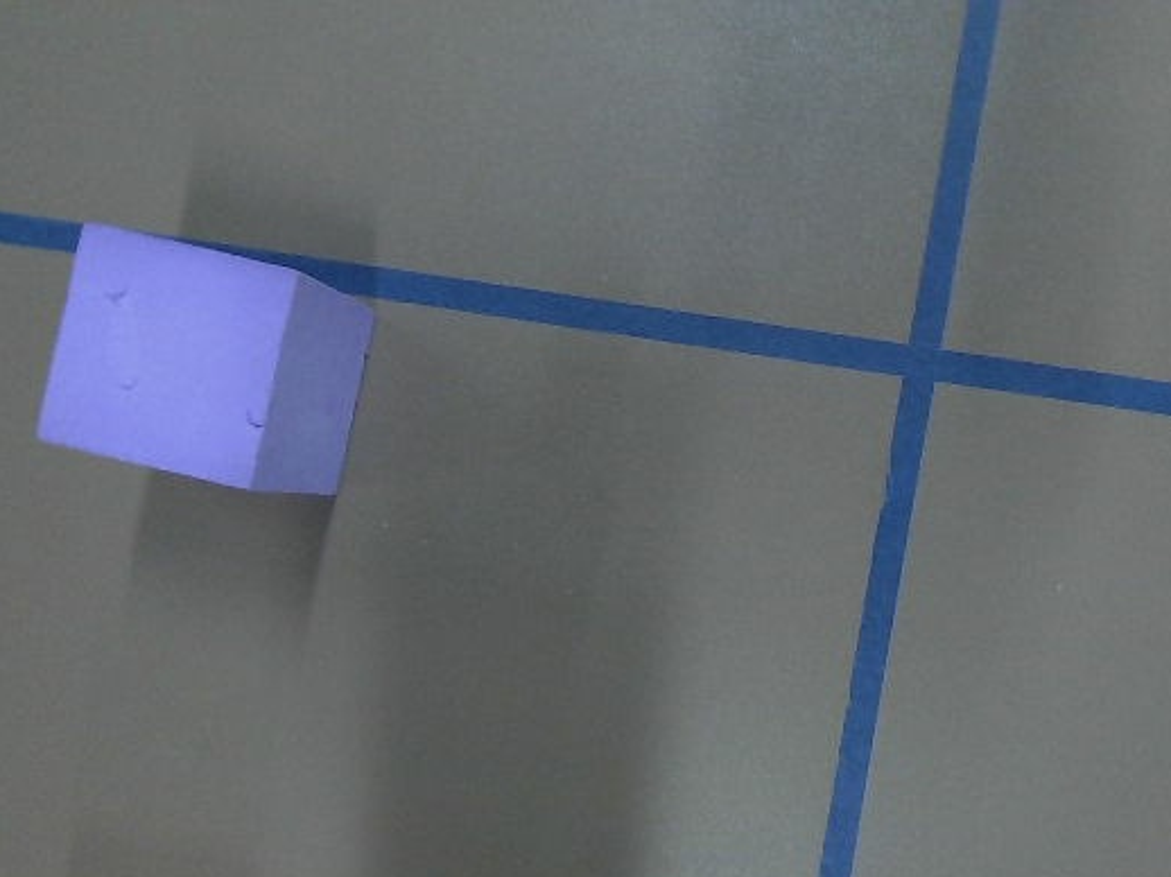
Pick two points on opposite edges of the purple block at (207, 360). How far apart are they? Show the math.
Actual size ≈ 6.0 cm
Edge pixels: (182, 476), (232, 253)
Size in the image = √((232 - 182)² + (476 - 253)²) = 229 px
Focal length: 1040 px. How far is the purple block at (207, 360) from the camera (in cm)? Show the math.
Distance from the camera = focal length · actual size / size in the image = 1040 · 6.0 / 229 = 27.2 cm
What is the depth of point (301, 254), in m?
0.33
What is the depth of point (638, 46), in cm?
32.7
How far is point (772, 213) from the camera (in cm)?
32.6
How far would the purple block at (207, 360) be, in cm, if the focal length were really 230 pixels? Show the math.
Distance from the camera = focal length · actual size / size in the image = 230 · 6.0 / 229 = 6.0 cm
